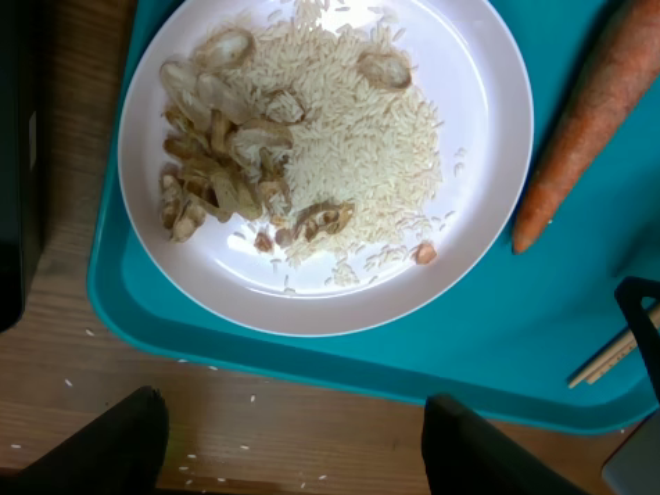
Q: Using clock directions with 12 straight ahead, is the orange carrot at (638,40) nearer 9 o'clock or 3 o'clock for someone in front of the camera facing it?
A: 9 o'clock
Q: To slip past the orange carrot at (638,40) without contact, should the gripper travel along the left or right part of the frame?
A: left
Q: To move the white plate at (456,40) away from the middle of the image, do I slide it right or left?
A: right
